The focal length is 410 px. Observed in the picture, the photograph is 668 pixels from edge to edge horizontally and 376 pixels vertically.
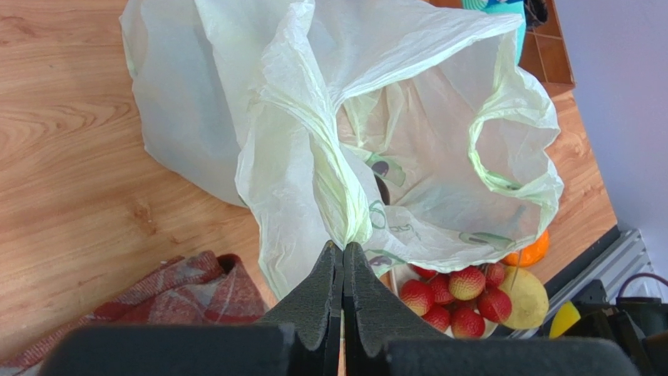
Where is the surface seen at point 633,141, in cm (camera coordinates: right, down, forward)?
(57.6, -8.9, 76.0)

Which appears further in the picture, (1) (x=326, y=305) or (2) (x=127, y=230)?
(2) (x=127, y=230)

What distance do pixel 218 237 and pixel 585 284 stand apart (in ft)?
2.029

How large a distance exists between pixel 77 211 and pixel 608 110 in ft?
2.897

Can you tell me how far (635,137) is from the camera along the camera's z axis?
0.754 meters

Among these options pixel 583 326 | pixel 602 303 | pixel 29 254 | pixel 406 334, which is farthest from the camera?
pixel 602 303

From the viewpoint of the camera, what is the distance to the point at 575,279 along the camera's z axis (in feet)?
2.209

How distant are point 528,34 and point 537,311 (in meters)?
0.434

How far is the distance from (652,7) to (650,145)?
24.1 cm

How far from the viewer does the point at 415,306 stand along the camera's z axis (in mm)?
435

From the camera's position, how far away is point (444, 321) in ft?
1.442

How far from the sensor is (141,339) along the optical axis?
0.034 m

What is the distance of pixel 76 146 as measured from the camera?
1.112ft

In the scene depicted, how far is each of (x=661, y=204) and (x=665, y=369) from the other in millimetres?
574

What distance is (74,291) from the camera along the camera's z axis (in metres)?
0.317

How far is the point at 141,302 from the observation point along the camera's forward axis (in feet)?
1.010

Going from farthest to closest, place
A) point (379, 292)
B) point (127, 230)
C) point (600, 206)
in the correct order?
1. point (600, 206)
2. point (127, 230)
3. point (379, 292)

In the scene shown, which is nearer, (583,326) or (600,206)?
(583,326)

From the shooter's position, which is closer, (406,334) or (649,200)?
(406,334)

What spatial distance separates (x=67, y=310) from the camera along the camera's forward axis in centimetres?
31.3

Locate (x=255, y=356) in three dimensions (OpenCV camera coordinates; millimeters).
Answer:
(-6, 14, 33)

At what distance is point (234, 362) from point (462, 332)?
445 mm

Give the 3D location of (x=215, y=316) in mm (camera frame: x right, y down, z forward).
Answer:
(-90, 98, 307)
